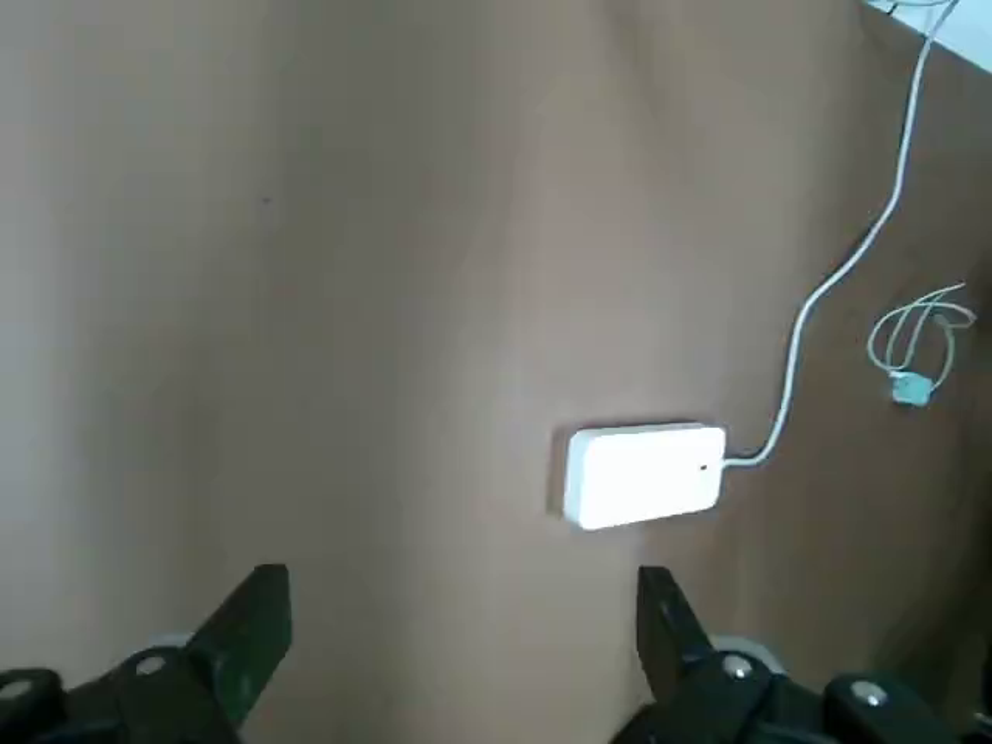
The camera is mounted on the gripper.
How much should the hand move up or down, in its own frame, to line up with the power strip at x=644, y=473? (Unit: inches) 3.5 inches down
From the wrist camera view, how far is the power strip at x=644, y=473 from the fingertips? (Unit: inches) 17.1 inches
